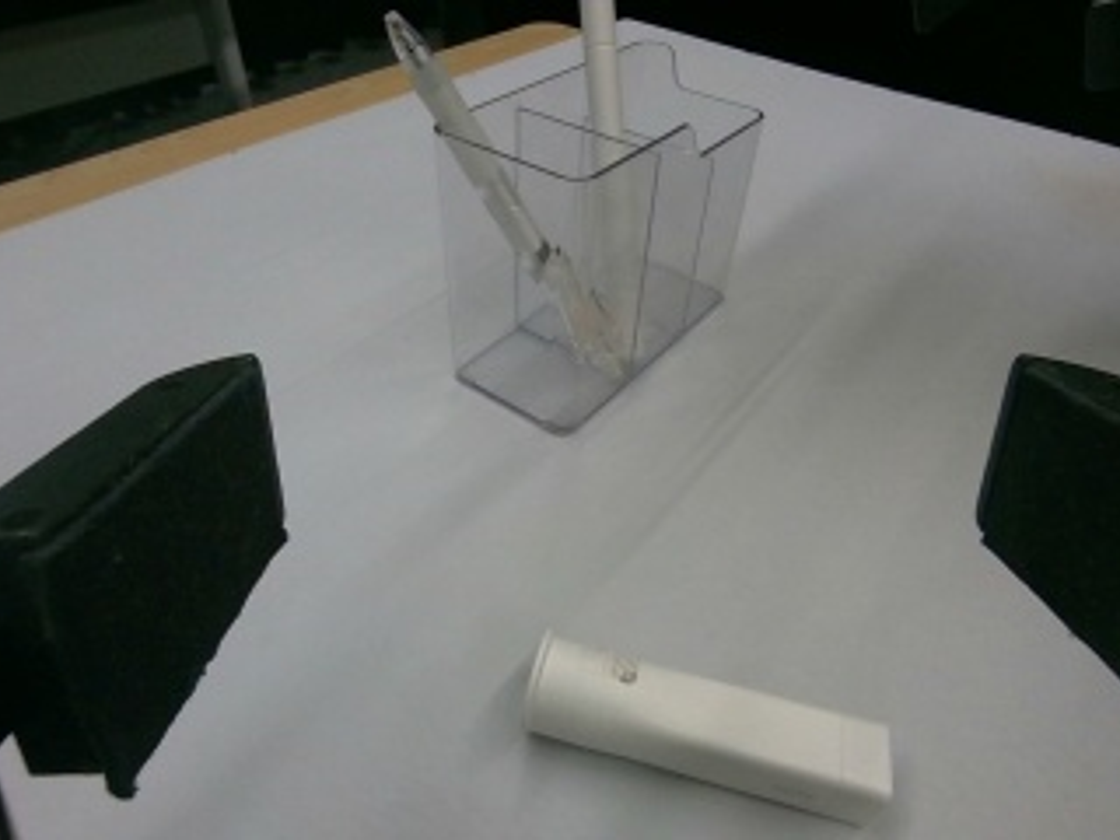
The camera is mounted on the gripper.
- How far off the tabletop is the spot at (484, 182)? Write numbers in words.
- four inches
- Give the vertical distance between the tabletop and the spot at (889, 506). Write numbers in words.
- zero inches
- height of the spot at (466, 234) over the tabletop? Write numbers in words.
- three inches
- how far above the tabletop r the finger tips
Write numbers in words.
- five inches
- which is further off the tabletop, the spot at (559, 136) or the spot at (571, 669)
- the spot at (559, 136)
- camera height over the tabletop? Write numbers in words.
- eight inches
